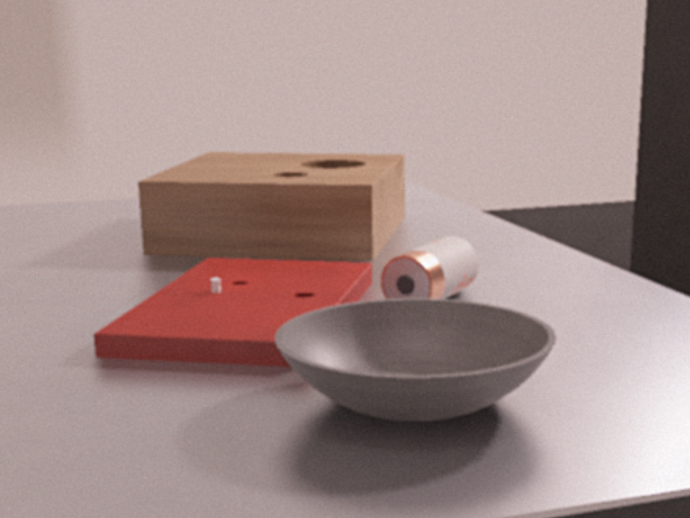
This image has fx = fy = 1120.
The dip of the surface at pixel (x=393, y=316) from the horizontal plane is 57 degrees.
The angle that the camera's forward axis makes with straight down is 78 degrees.
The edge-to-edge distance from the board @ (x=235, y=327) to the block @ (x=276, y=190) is 5.9 cm.
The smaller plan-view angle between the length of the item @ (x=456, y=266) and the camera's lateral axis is 59 degrees.
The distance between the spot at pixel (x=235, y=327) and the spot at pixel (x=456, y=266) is 14.7 cm.
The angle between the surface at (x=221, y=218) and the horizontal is 90 degrees.
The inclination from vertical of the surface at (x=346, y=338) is 41 degrees.
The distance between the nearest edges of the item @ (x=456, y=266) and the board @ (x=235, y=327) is 1.7 cm.
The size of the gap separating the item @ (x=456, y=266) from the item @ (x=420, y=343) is 7.6 cm.
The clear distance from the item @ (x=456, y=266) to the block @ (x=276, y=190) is 8.3 cm.
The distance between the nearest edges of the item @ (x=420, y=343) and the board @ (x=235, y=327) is 1.6 cm.
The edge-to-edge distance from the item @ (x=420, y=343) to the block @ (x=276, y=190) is 21.9 cm.
